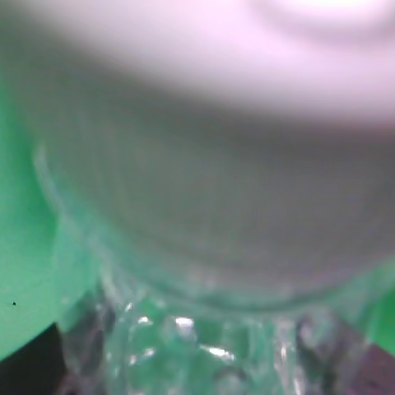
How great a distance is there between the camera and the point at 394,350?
332mm

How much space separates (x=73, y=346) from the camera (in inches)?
2.93

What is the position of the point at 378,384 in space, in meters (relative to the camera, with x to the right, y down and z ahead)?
(0.028, 0.029, 0.064)

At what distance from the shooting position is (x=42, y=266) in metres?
0.410

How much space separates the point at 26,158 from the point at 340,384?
496mm

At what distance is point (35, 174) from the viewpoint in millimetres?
479

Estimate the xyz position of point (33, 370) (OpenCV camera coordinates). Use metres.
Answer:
(-0.026, 0.028, 0.067)

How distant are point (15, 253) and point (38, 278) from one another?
44 millimetres

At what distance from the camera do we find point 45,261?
0.413 metres

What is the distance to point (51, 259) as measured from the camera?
1.360ft

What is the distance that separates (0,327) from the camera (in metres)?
0.379

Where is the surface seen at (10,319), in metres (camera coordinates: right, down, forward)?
(-0.174, 0.113, 0.382)

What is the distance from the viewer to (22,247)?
423 mm

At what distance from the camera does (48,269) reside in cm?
40.8
